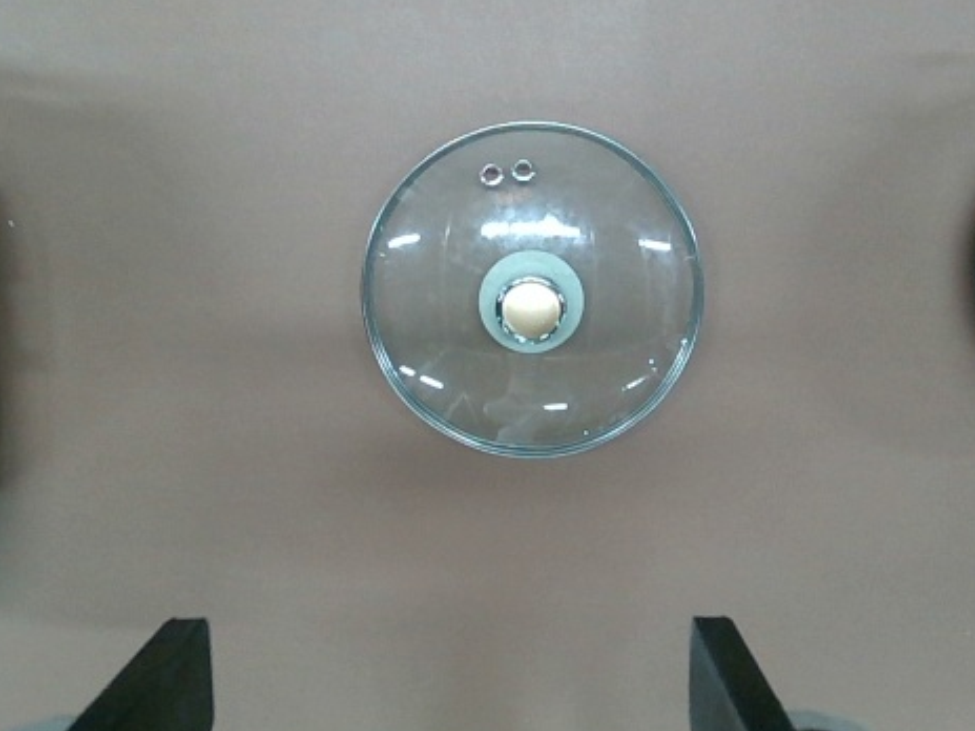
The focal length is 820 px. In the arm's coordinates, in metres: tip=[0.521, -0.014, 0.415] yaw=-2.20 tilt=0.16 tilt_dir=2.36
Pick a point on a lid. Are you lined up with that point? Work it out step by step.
Lid: at (532, 276)
Where the gripper would land: (502, 279)
Offset right in the picture ≈ 0.020 m
Offset up in the picture ≈ 0.003 m
Picture right, in the arm's axes = (cos(yaw), sin(yaw)) = (cos(-2.20), sin(-2.20)) = (-0.589, -0.808)
Picture up, in the arm's axes = (-sin(yaw), cos(yaw)) = (0.808, -0.589)
Move = offset right · picture right + offset up · picture up = 0.020 · (-0.589, -0.808) + 0.003 · (0.808, -0.589) = (-0.009, -0.018) m
Goal = tip + move = (0.521, -0.014) + (-0.009, -0.018) = (0.512, -0.032) m
Distance to move = √((-0.009)² + (-0.018)²) = 0.02012 m
Lined up (within 0.02 m)? 0.02012 ≥ 0.02, so no
